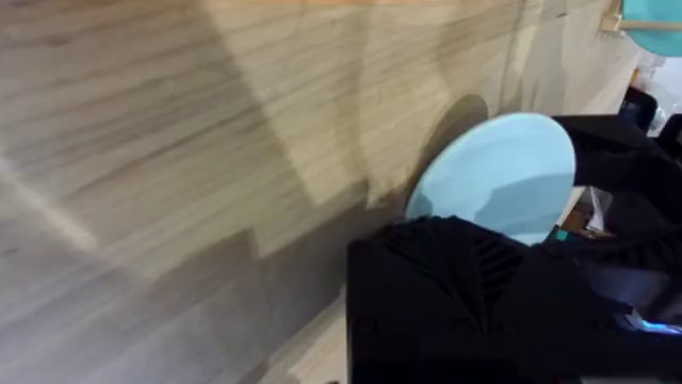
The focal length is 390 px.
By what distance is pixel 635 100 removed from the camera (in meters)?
1.237

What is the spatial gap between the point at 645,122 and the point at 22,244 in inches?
62.30

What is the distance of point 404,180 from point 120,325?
12.3 cm

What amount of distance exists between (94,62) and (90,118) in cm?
1.1

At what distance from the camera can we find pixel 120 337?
0.316 feet

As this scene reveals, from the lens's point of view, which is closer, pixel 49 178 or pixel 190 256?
pixel 49 178

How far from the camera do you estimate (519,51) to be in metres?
0.244

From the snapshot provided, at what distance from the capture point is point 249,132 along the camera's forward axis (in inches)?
4.13

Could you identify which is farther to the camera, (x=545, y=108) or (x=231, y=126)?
(x=545, y=108)

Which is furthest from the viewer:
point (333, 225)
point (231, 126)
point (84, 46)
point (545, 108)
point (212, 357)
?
point (545, 108)

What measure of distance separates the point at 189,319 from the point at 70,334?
0.030m

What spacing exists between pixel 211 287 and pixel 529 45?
24.9 cm

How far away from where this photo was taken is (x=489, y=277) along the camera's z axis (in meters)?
0.150

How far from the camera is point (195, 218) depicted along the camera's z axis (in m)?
0.101

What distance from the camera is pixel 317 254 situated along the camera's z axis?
0.150 metres

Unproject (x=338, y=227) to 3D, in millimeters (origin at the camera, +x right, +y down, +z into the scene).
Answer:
(0, 13, 155)

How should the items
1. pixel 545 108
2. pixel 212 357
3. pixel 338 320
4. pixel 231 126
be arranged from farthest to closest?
pixel 545 108, pixel 338 320, pixel 212 357, pixel 231 126

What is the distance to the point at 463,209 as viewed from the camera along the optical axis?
20.1 centimetres

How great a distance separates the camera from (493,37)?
20.8 centimetres

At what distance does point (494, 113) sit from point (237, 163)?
0.654ft

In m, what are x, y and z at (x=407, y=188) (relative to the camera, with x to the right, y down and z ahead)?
(0.033, -0.004, 0.183)

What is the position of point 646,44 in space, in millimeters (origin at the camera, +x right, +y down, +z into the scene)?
(324, -159, 408)

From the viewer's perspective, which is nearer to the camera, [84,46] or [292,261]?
[84,46]
